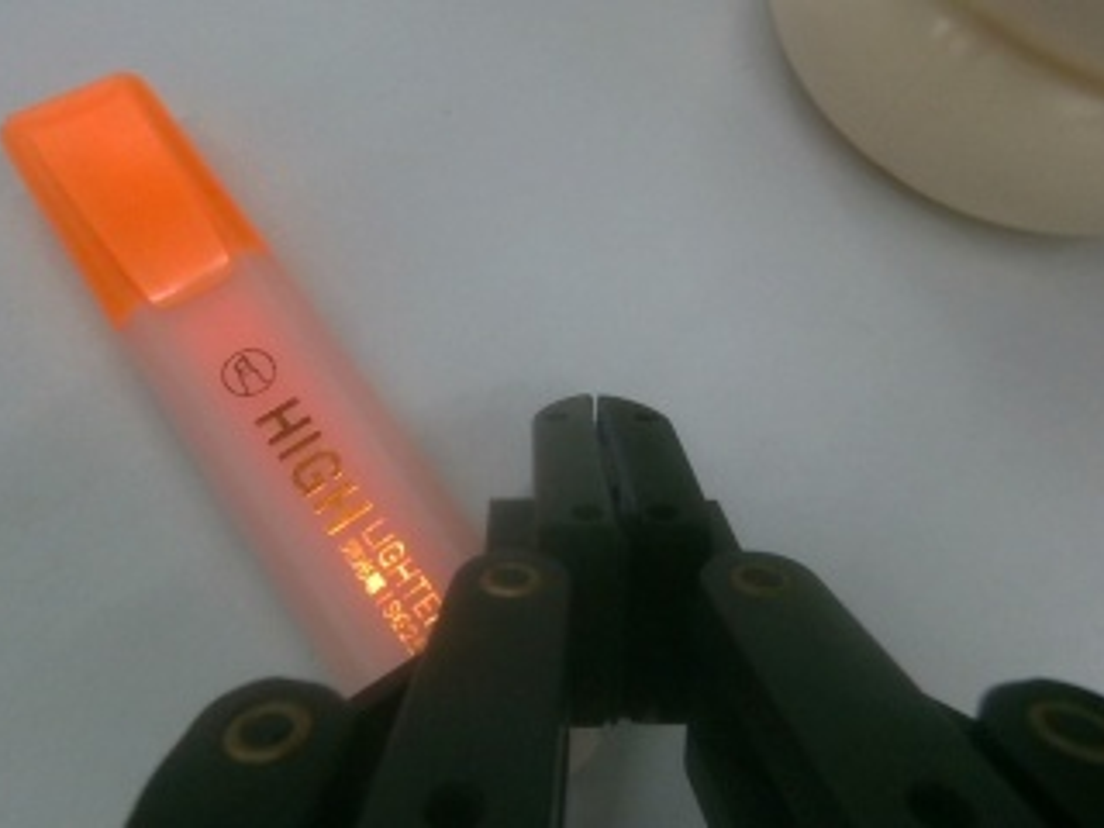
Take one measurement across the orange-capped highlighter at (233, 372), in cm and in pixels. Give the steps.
Actual size: about 2.3 cm
Edges: (171, 411), (315, 322)
Size in the image = sqrt((315 - 171)^2 + (411 - 322)^2) = 169 px
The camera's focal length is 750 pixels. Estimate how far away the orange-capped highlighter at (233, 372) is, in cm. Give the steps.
Distance = focal length * actual size / size in the image = 750 * 2.3 / 169 = 10.2 cm
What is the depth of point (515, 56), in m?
0.142
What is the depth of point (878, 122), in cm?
12.8
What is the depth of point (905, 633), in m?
0.112
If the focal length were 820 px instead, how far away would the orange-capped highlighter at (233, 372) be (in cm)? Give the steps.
Distance = focal length * actual size / size in the image = 820 * 2.3 / 169 = 11.2 cm
